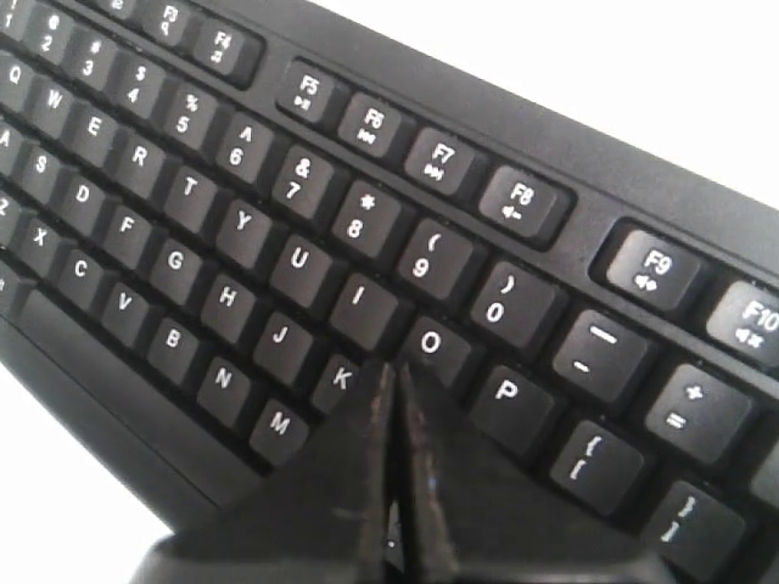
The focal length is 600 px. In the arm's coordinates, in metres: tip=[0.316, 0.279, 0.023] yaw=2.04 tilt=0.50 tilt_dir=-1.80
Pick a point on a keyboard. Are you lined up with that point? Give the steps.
Keyboard: pixel (247, 212)
Where the gripper would land: (420, 416)
Offset right in the image ≈ -0.048 m
Offset up in the image ≈ 0.046 m
Image right, in the arm's axes = (cos(yaw), sin(yaw)) = (cos(2.04), sin(2.04)) = (-0.452, 0.892)
Image up, in the arm's axes = (-sin(yaw), cos(yaw)) = (-0.892, -0.452)
Move = offset right × image right + offset up × image up = -0.048 × (-0.452, 0.892) + 0.046 × (-0.892, -0.452) = (-0.019, -0.064) m
Target = tip + move = (0.316, 0.279) + (-0.019, -0.064) = (0.297, 0.215) m
Length of the move = √((-0.019)² + (-0.064)²) = 0.067 m
Lined up (within 0.02 m)? 0.067 ≥ 0.02, so no
